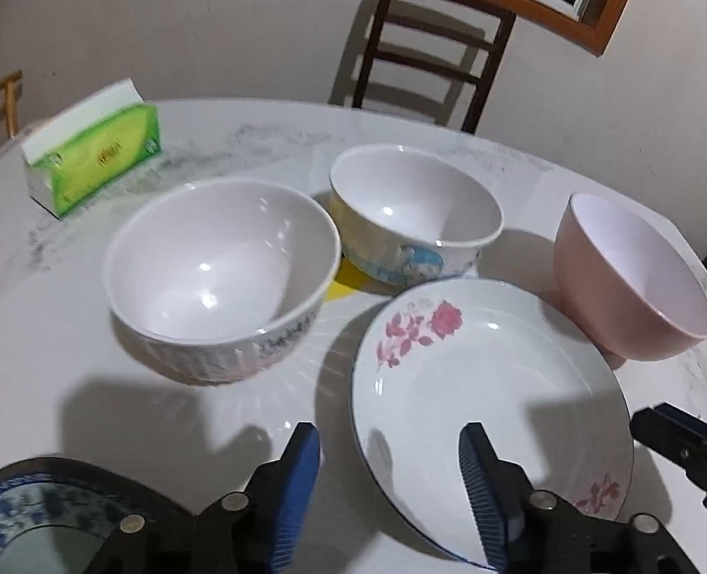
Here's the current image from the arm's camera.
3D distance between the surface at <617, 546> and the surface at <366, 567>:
11.5 centimeters.
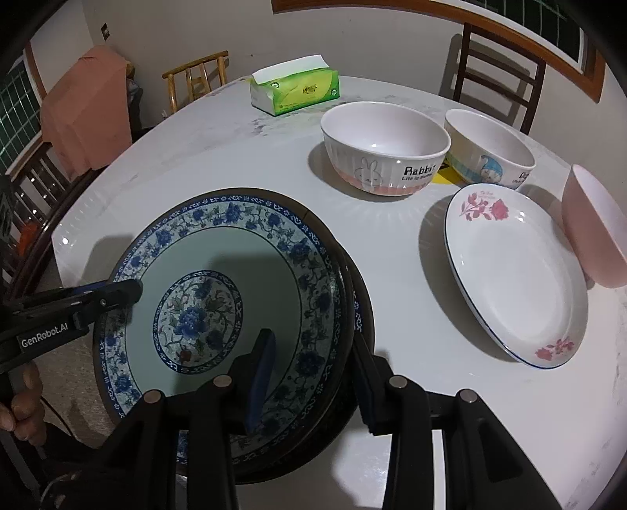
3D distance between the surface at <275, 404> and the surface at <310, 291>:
6.4 centimeters.
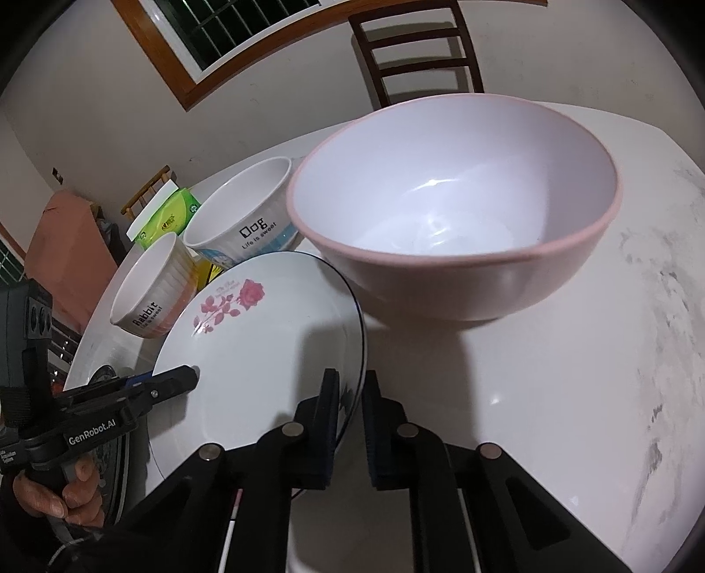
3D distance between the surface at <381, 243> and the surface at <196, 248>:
14.0 centimeters.
